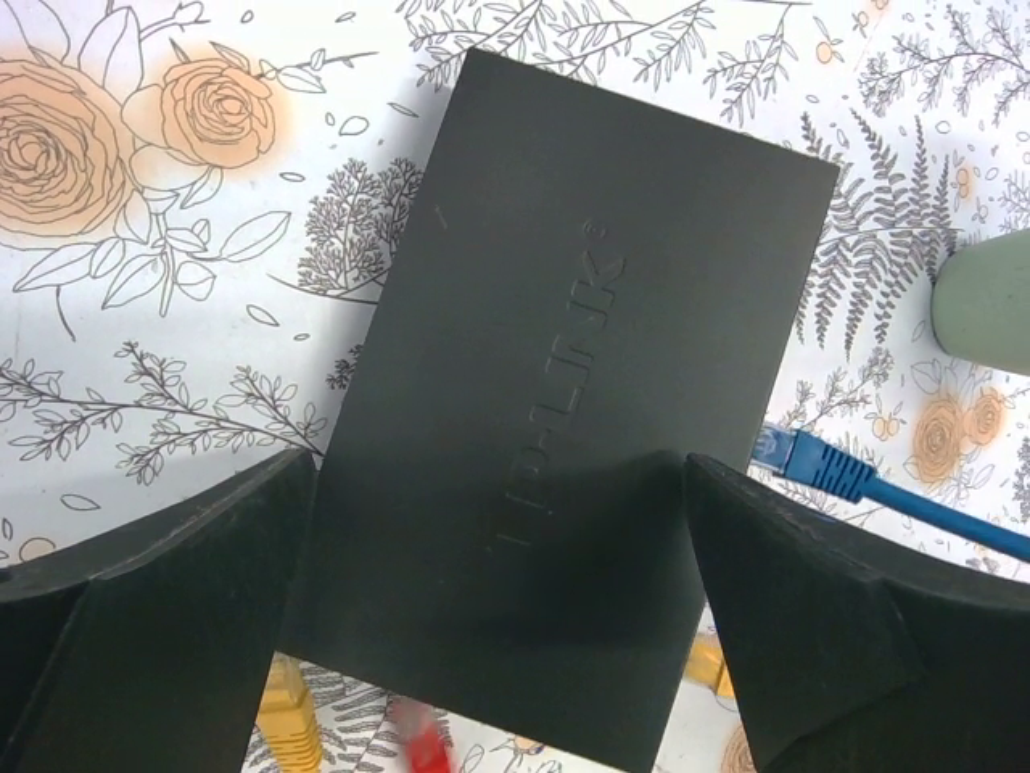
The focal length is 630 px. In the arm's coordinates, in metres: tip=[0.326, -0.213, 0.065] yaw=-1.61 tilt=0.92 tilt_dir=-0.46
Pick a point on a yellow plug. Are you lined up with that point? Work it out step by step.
Yellow plug: at (287, 725)
Going straight down, the gripper lands at: (488, 465)
Gap right in the picture: about -0.043 m
Gap up in the picture: about -0.073 m
Picture right, in the arm's axes = (cos(yaw), sin(yaw)) = (cos(-1.61), sin(-1.61)) = (-0.039, -0.999)
Picture up, in the arm's axes = (-sin(yaw), cos(yaw)) = (0.999, -0.039)
Move = gap right * picture right + gap up * picture up = -0.043 * (-0.039, -0.999) + (-0.073) * (0.999, -0.039) = (-0.071, 0.046) m
Target = tip + move = (0.326, -0.213) + (-0.071, 0.046) = (0.255, -0.167) m
Length of the move = sqrt((-0.071)^2 + 0.046^2) = 0.085 m
Lined up (within 0.02 m)? 0.085 >= 0.02, so no
